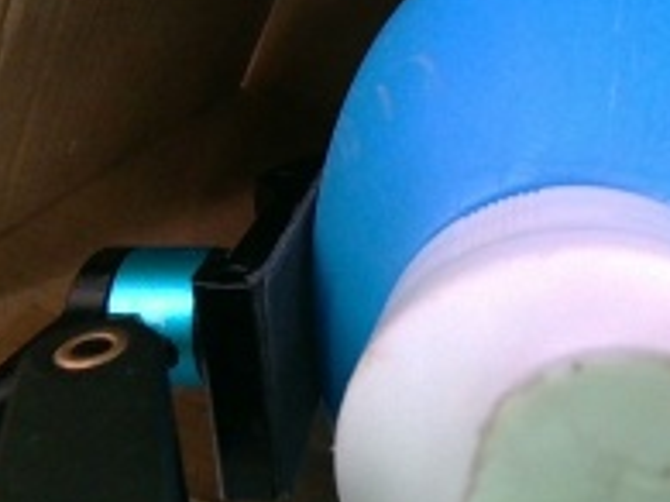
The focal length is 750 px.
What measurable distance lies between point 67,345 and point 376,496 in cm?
3.4

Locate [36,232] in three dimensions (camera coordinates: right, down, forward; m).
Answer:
(-0.048, -0.004, 0.132)

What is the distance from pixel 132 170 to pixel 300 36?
3.57 inches

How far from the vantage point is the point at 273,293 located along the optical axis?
8.2cm

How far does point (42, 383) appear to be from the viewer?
2.78 inches

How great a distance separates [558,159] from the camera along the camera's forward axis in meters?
0.072

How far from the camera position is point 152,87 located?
0.162 metres

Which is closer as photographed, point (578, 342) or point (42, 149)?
point (578, 342)

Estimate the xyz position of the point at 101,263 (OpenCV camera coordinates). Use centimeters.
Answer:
(-2.5, 0.1, 8.9)

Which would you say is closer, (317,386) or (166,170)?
(317,386)

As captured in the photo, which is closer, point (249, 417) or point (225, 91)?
point (249, 417)

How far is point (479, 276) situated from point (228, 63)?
0.555 feet

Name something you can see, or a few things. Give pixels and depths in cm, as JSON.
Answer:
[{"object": "bright blue bulb", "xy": [572, 104], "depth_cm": 7.3}]

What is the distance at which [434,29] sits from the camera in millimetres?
82

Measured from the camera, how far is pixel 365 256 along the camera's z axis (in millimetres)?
84

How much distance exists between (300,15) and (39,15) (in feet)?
0.450

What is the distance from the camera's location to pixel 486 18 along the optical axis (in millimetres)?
79

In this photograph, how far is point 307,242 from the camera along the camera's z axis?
0.093m
